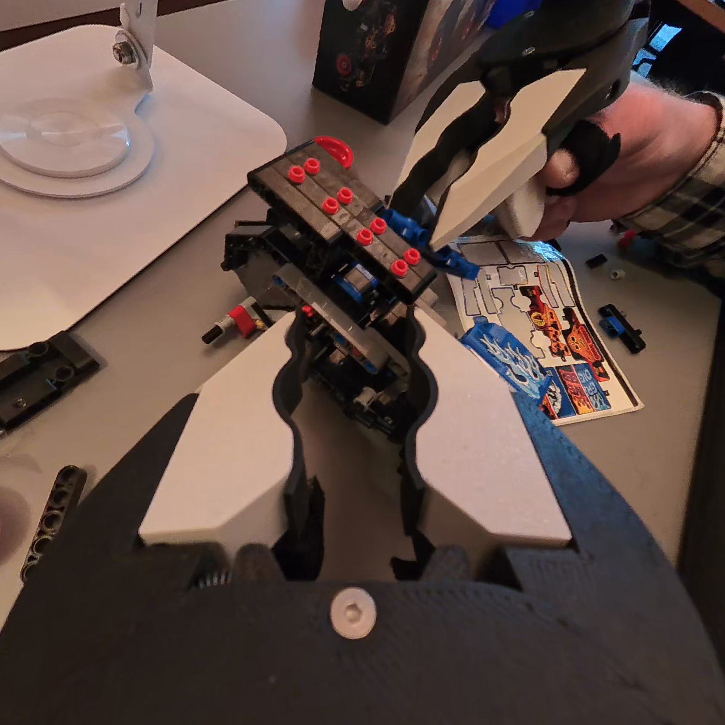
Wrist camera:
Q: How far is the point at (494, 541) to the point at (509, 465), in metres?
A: 0.017 m
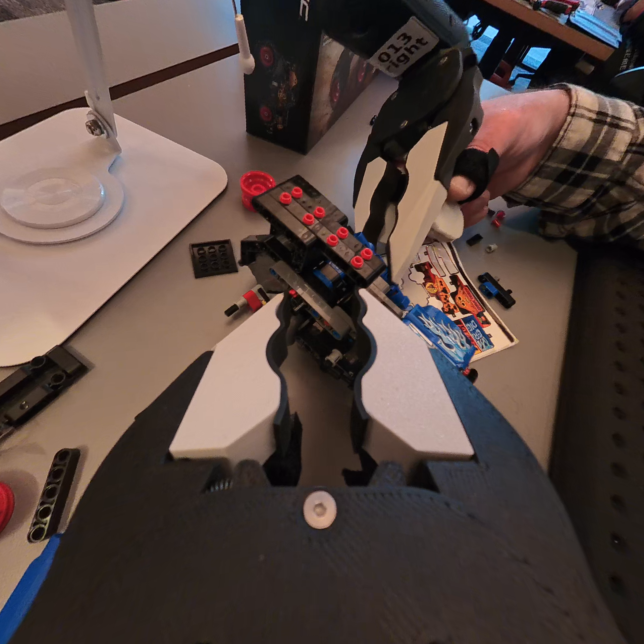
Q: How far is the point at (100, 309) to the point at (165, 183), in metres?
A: 0.127 m
